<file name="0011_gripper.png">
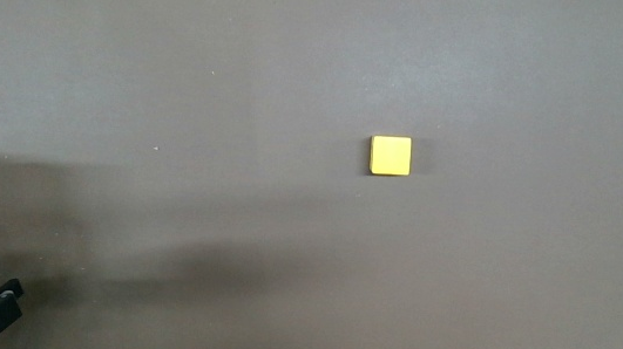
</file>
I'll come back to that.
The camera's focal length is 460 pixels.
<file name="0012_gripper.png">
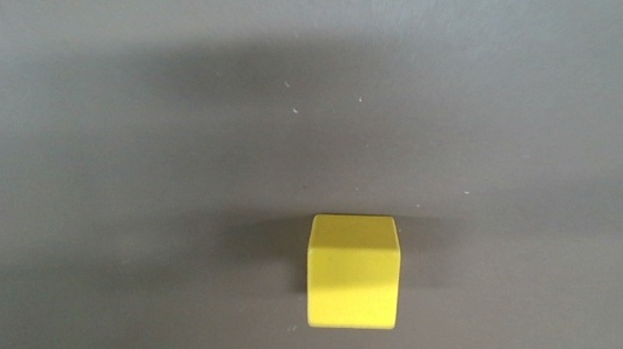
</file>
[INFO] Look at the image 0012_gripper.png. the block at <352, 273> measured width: 51 mm
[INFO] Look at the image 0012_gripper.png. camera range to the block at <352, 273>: 252 mm
